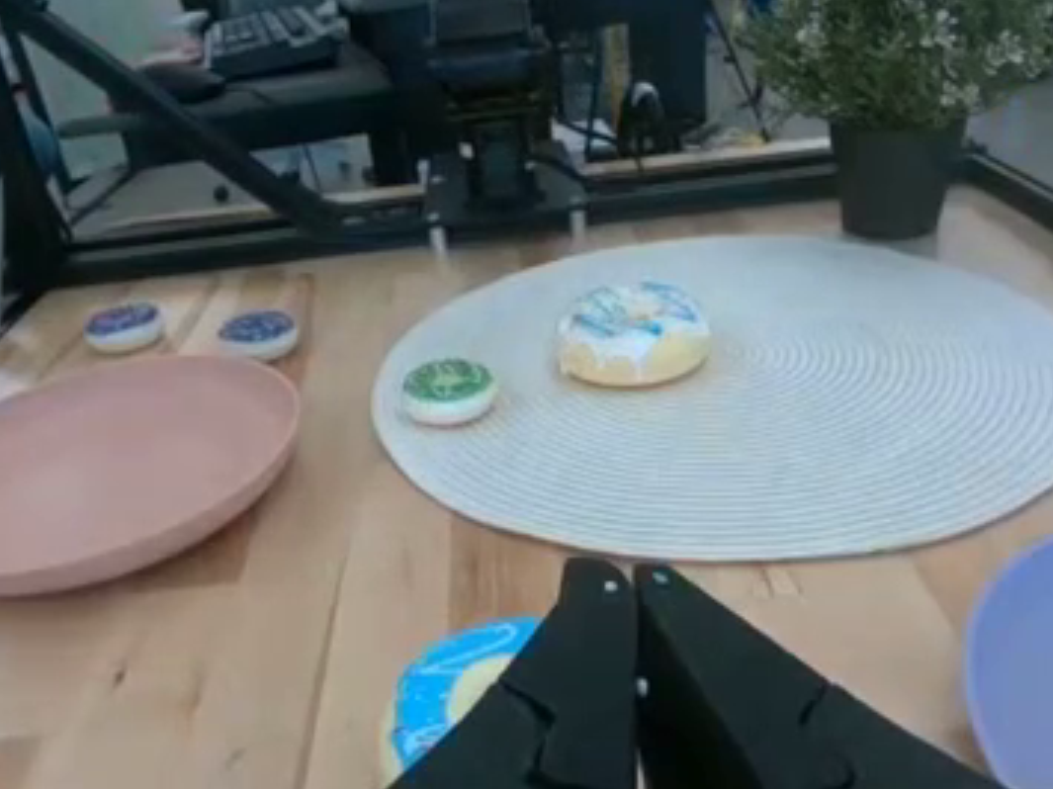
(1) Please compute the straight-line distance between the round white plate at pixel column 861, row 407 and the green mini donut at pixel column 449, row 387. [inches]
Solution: 8.1 inches.
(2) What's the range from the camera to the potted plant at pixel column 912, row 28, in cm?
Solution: 56.5 centimetres.
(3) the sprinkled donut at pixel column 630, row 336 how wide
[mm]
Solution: 81 millimetres.
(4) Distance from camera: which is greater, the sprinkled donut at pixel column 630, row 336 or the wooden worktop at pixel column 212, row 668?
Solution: The sprinkled donut.
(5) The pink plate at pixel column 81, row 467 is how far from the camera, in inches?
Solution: 19.0 inches.
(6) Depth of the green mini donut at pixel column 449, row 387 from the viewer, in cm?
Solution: 49.8 centimetres.
